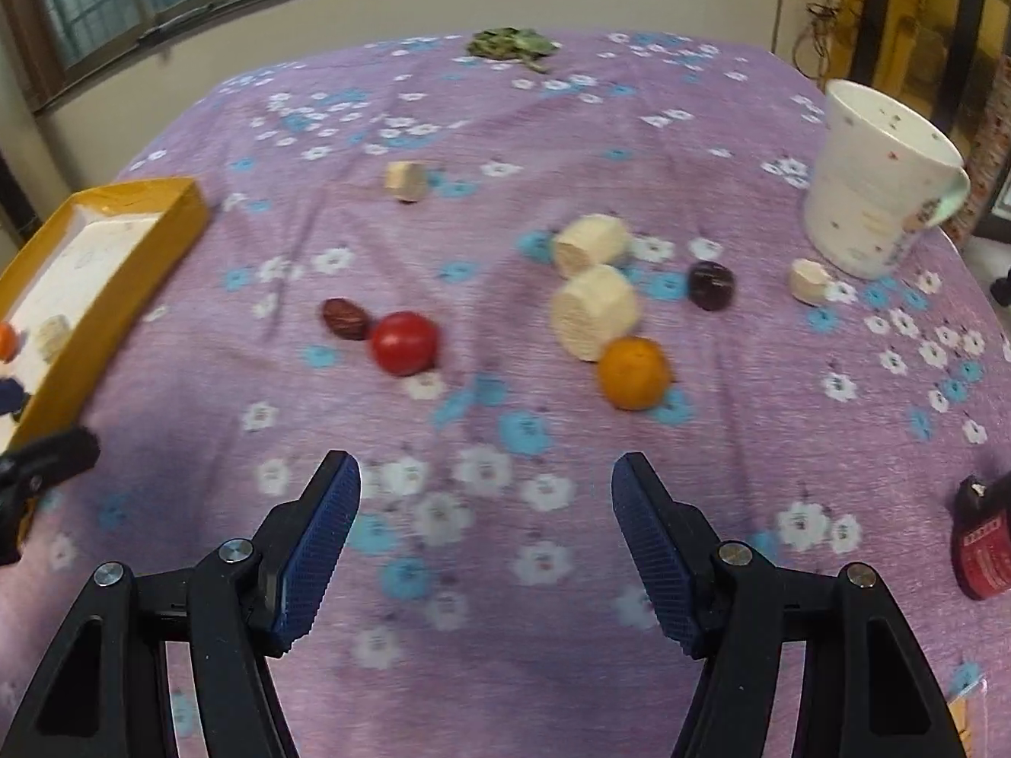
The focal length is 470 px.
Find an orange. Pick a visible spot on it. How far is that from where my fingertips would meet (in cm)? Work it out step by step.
Where the fingertips would meet: pixel (483, 465), depth ~ 12.9 cm
Orange: pixel (634, 369), depth ~ 18.1 cm
Forward = object depth - fingertip depth = 18.1 - 12.9 = 5.2 cm
Right of the fingertips ~ 6.1 cm
Down from the fingertips ~ -2.3 cm
Distance = sqrt(forward**2 + right**2 + down**2) = sqrt(5.2**2 + 6.1**2 + (-2.3)**2) = 8.3 cm
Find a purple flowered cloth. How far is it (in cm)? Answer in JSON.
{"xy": [486, 661], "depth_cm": 13.6}
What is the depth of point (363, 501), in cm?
18.2
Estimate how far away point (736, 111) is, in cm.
37.2
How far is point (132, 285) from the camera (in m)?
0.26
